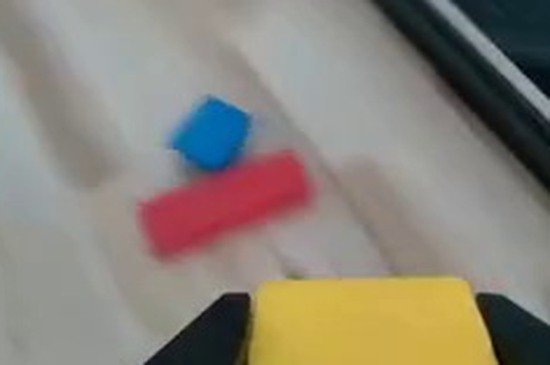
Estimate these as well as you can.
I'm wondering whether the small solid blue block near (211, 134) is less wide than 0.96 inches.
[a] No
[b] Yes
a
Depth reading at the small solid blue block near (211, 134)?
[a] 16 inches
[b] 8 inches
[c] 2 inches
[d] 3 inches
a
